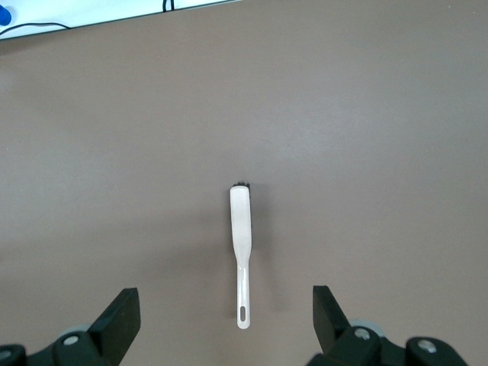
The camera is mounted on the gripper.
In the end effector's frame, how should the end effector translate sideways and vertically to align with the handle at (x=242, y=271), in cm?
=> 0.8 cm to the right, 16.5 cm down.
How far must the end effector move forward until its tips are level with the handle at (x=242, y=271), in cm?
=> About 41.6 cm.
